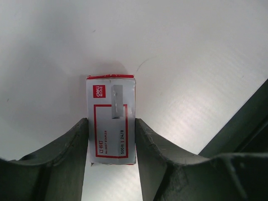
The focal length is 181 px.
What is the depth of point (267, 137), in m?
0.16
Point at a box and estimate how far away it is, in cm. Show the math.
Pixel: (111, 119)
Opposite edges: (110, 74), (111, 164)
Span in the image = √((111 - 110)² + (164 - 74)²) = 90 px
Actual span ≈ 6.9 cm
Depth = focal length · actual span / span in the image = 181 · 6.9 / 90 = 13.9 cm
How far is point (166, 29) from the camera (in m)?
0.15
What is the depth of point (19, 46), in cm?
15.7
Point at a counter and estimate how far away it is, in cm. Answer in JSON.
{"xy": [18, 63], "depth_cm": 15.8}
